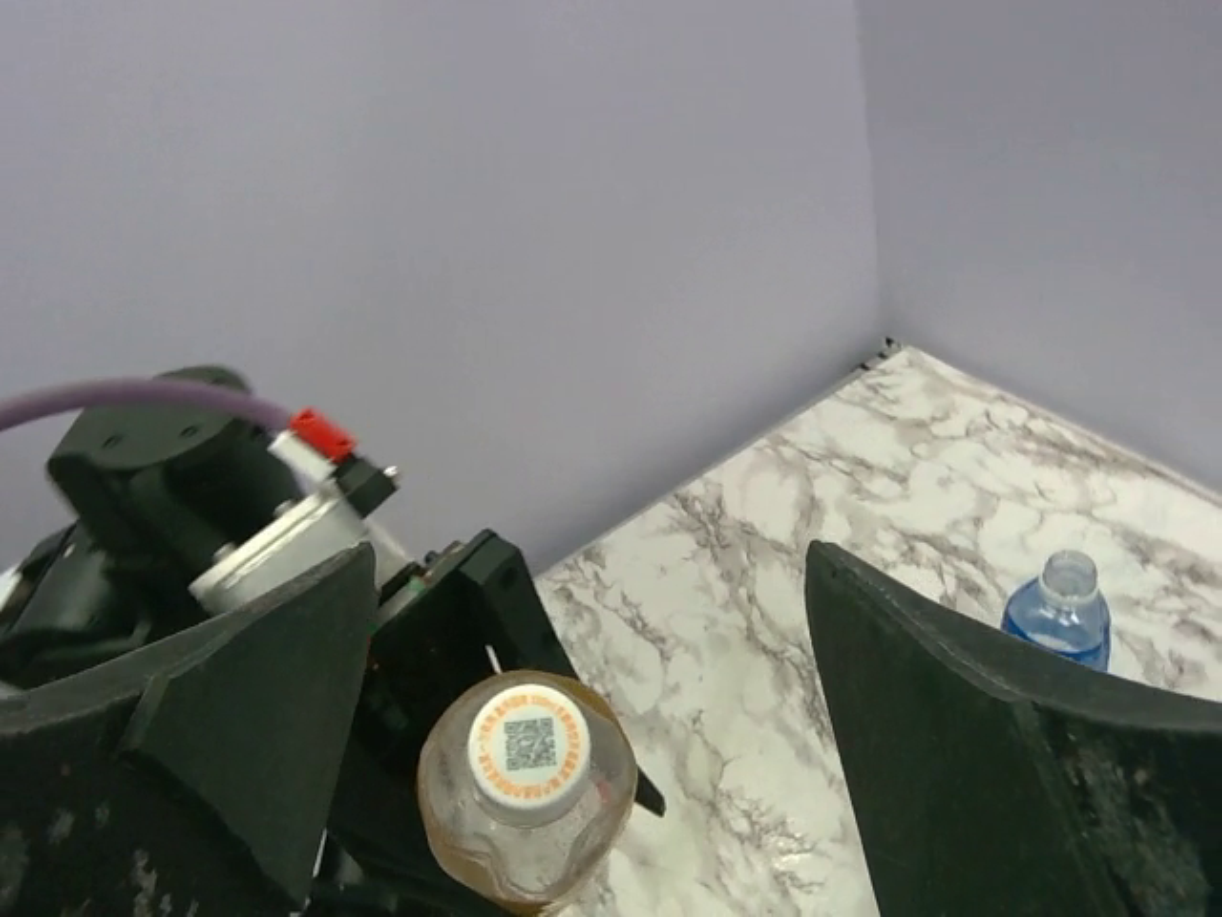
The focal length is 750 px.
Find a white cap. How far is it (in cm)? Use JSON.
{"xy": [527, 744], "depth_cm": 17.7}
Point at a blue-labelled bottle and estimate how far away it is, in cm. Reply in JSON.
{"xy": [1058, 612], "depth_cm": 45.6}
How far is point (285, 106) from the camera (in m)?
0.535
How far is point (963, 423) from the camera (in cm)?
82.0
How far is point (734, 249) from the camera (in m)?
0.793
